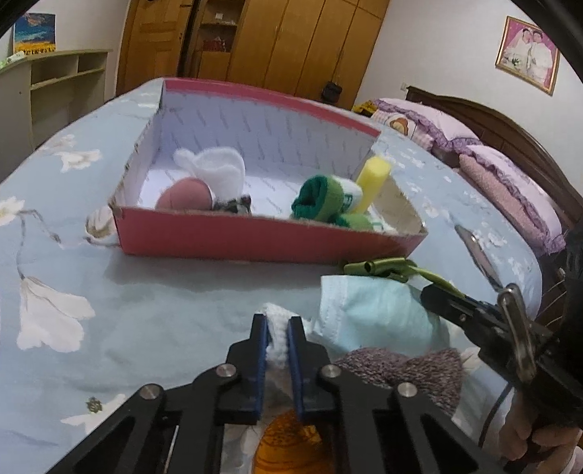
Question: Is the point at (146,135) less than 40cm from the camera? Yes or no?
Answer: Yes

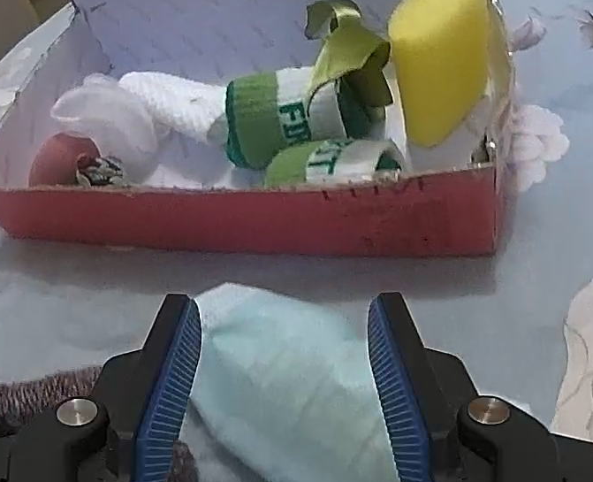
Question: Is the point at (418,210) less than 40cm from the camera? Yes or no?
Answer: Yes

